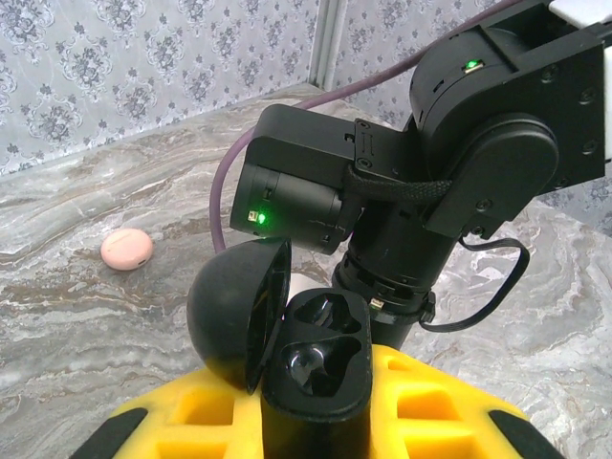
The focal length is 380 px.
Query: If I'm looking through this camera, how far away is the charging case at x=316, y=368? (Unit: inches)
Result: approx. 3.0 inches
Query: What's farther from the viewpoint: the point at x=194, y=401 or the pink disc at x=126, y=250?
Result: the pink disc at x=126, y=250
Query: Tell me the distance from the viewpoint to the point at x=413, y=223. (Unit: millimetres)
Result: approx. 193 millimetres
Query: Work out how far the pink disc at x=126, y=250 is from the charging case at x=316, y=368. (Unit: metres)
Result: approx. 0.357 metres
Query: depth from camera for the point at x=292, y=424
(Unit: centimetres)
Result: approx. 6.1 centimetres
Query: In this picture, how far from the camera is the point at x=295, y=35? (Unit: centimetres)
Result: approx. 75.0 centimetres
